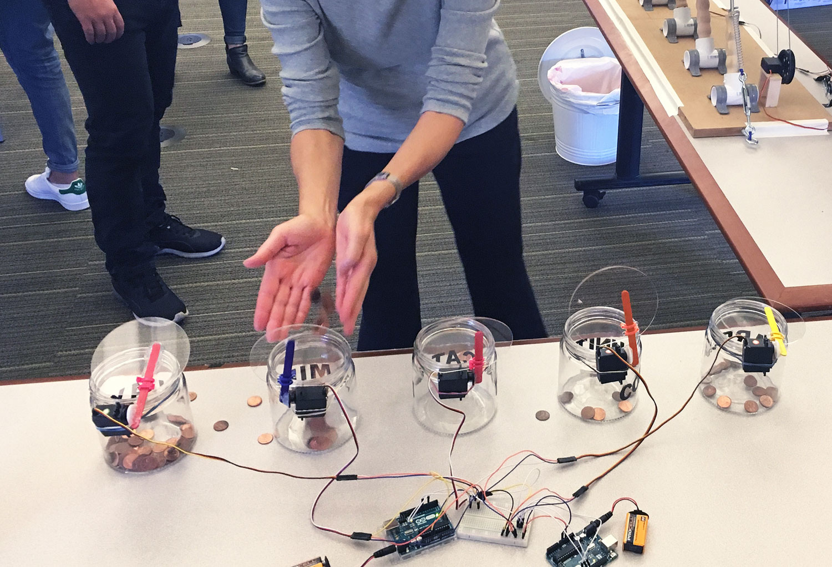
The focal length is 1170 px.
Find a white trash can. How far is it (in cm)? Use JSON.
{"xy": [582, 96], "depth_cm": 281.4}
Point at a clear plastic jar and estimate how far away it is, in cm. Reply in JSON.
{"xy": [157, 404], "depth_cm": 137.3}
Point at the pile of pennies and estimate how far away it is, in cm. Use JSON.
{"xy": [147, 450], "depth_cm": 137.9}
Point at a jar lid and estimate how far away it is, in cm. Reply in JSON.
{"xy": [307, 355], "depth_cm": 144.8}
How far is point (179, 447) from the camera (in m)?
1.394
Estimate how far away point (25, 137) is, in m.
3.281
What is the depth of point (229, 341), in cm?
243.1
